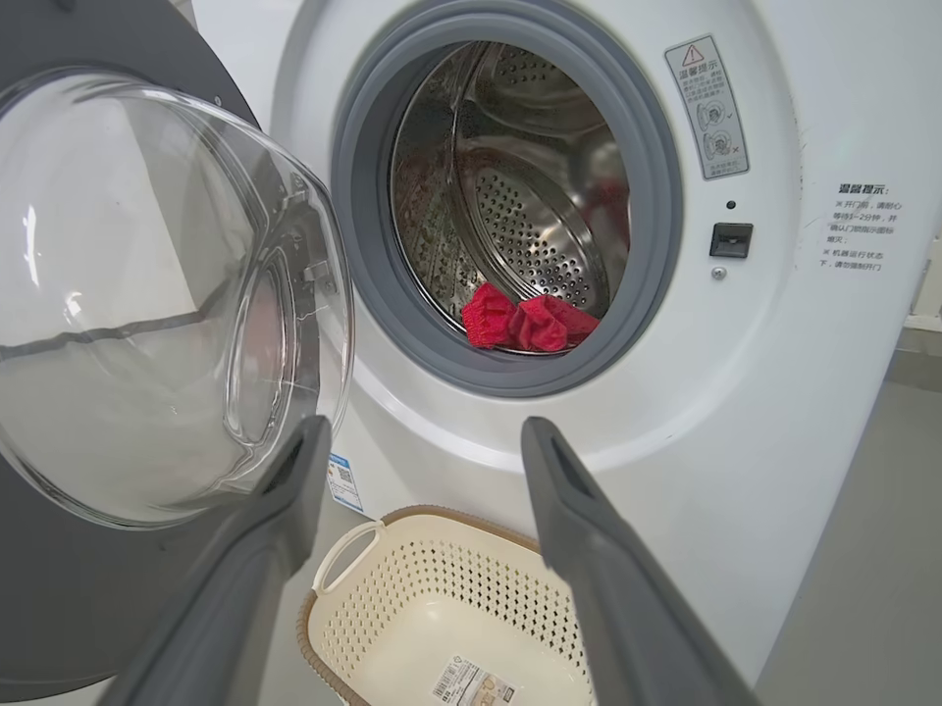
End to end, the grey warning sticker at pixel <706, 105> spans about 3 inches.
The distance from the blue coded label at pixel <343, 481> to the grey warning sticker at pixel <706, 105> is 25 inches.
